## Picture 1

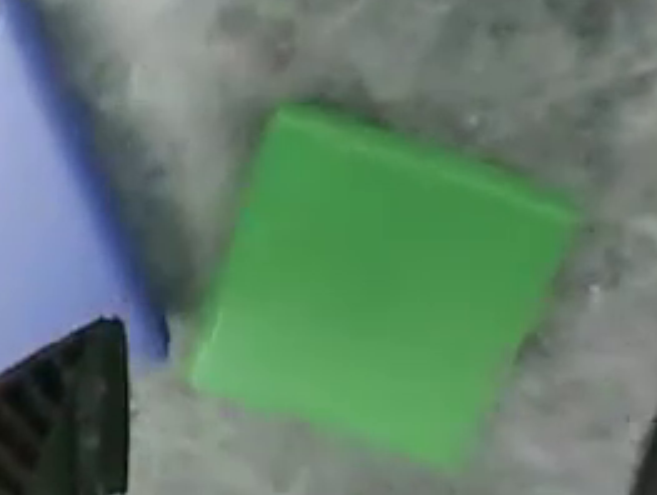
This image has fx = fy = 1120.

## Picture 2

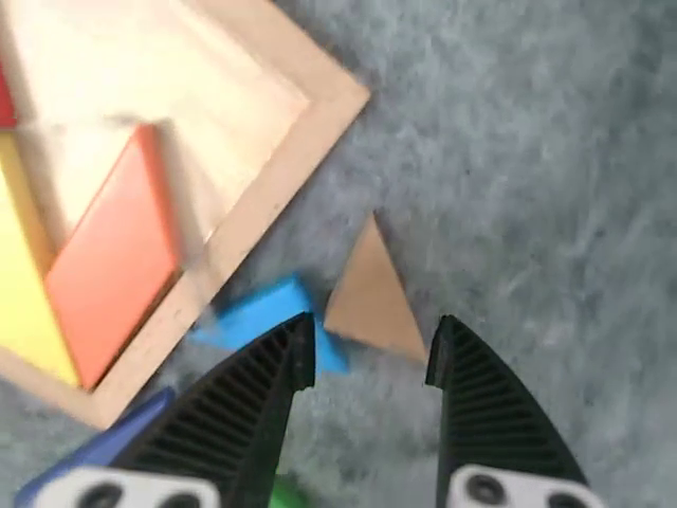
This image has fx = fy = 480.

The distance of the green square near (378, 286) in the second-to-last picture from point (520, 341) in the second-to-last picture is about 1.8 cm.
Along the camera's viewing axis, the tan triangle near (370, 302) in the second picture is 13.6 cm out.
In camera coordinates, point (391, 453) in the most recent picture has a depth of 16.1 cm.
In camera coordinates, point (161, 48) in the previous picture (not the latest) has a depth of 12.9 cm.
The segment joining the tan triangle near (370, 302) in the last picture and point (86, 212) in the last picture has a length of 7.8 cm.
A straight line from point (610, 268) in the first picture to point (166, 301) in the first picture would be 5.5 cm long.
